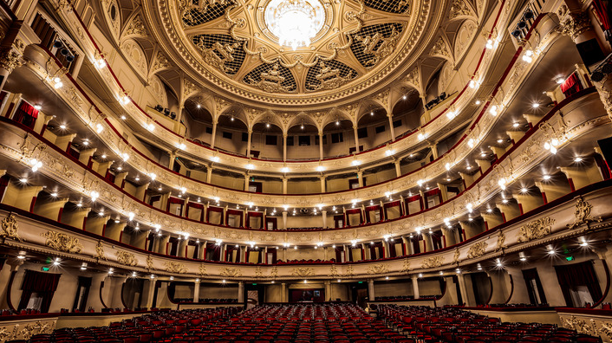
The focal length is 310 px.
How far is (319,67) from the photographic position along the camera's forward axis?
90.9 feet

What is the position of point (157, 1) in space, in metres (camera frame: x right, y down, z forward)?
(-9.57, -10.96, 19.55)

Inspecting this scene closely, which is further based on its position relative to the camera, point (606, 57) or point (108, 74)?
point (108, 74)

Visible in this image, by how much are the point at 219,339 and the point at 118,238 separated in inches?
553

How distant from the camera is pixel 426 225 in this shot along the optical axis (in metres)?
20.5

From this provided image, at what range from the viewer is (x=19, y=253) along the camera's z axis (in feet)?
32.9

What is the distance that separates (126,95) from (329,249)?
1883cm

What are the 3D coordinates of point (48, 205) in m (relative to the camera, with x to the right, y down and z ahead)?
(-11.37, 1.50, 13.44)

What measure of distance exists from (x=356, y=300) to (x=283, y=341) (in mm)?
20208

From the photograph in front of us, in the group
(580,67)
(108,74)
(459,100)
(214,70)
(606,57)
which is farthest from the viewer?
(214,70)

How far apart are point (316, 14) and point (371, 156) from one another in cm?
1228

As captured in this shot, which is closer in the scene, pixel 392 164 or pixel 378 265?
pixel 378 265

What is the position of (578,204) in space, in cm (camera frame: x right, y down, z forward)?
(764, 93, 891)

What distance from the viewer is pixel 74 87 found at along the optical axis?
12.7 m

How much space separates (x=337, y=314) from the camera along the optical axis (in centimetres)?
1152

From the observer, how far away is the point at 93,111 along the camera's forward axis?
1437cm

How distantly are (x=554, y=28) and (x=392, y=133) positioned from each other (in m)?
17.9

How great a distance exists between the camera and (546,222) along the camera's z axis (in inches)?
407

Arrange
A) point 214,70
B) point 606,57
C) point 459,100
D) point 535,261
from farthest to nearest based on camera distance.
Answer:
point 214,70 → point 459,100 → point 535,261 → point 606,57

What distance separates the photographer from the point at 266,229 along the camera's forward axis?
2475 centimetres

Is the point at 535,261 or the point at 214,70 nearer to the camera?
the point at 535,261

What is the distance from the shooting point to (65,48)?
41.2 ft

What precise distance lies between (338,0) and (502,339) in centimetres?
2251
